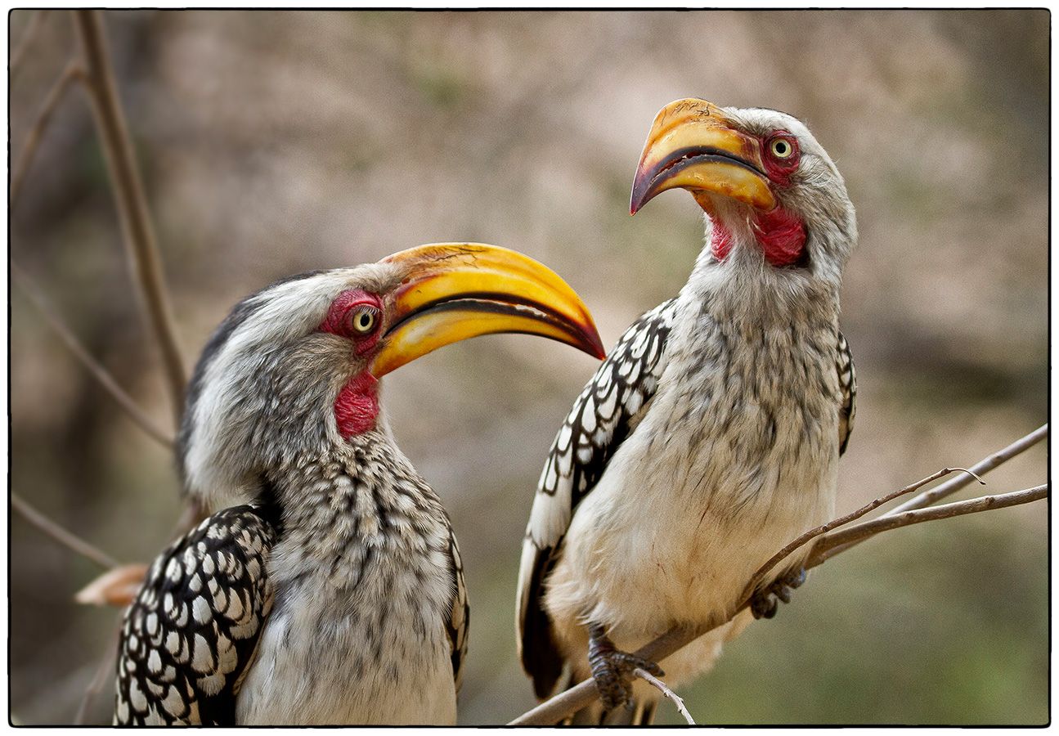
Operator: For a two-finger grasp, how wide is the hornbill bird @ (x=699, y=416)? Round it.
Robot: 11 centimetres.
